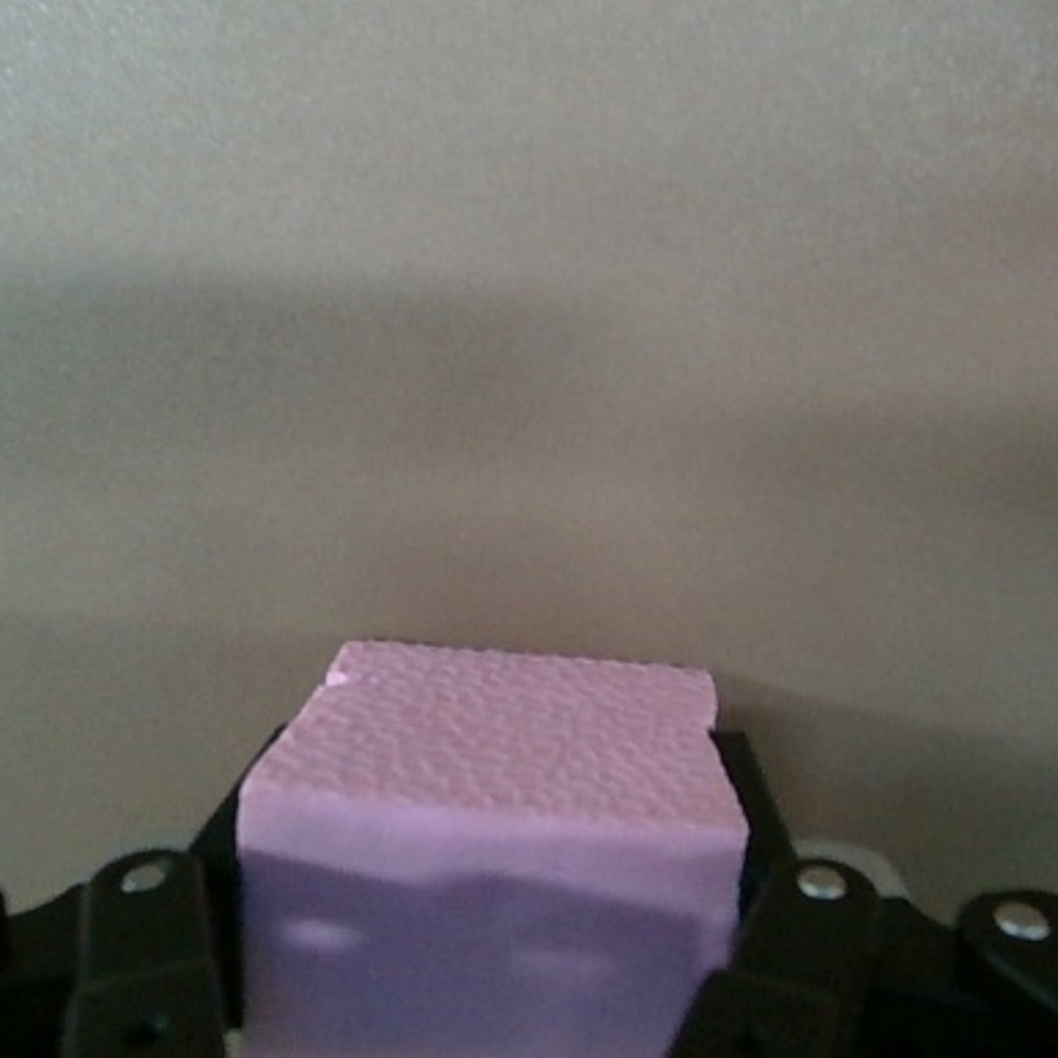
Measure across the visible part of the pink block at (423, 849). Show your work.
Actual size ≈ 5.5 cm
Endpoints: (239, 849), (741, 849)
Size in pixels = 741 - 239 = 502 px
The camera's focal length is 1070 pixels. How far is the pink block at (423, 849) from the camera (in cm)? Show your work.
Depth = focal length * actual size / size in pixels = 1070 * 5.5 / 502 = 11.7 cm
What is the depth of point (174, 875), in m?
0.12
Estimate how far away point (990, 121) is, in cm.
15.3
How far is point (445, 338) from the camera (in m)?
0.16
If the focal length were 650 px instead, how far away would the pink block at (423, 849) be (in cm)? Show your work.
Depth = focal length * actual size / size in pixels = 650 * 5.5 / 502 = 7.1 cm
